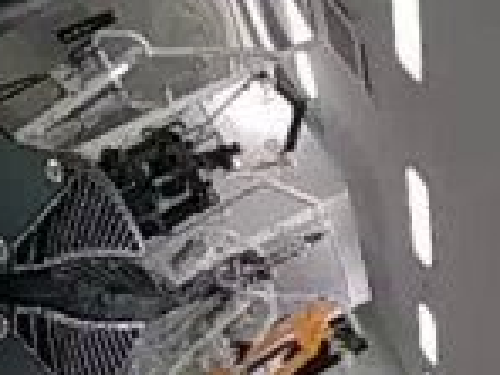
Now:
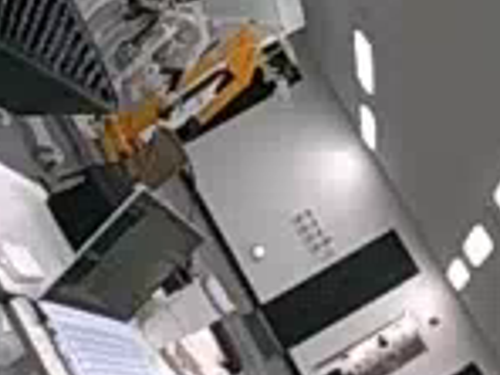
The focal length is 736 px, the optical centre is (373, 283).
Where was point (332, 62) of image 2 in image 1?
[397, 332]
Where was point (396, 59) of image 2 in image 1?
[460, 331]
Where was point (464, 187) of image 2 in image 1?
out of view
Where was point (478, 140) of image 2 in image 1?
out of view
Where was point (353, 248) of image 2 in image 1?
out of view
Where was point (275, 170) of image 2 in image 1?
out of view
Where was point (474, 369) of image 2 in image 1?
out of view
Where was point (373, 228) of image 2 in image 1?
out of view
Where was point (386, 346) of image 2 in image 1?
out of view
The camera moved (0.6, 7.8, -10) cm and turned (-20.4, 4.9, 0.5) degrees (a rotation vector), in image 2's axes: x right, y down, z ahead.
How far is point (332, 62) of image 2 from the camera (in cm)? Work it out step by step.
In image 1: (397, 332)
Lens distortion: small
Corrected for the turn = (397, 332) rotated by (20.4, -4.9, -0.5) degrees = (332, 64)
Disparity in y = 64 - 62 = 2 px, too small to triangulate
Estimated depth ≈ 883.8 cm
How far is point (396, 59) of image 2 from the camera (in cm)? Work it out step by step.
In image 1: (460, 331)
Lens distortion: small
Corrected for the turn = (460, 331) rotated by (20.4, -4.9, -0.5) degrees = (398, 63)
Disparity in y = 63 - 59 = 4 px, too small to triangulate
Estimated depth ≈ 651.3 cm
